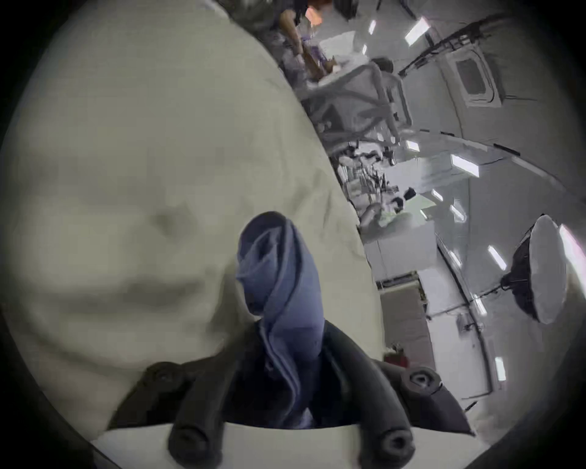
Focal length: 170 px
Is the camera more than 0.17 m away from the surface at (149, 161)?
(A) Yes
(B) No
(B)

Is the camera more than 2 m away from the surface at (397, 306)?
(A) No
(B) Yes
(A)

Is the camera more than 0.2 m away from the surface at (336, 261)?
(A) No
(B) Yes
(B)

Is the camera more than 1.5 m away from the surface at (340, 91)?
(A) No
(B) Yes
(A)

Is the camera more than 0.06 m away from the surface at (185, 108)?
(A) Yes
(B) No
(A)

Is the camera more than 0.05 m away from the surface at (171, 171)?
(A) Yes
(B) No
(A)

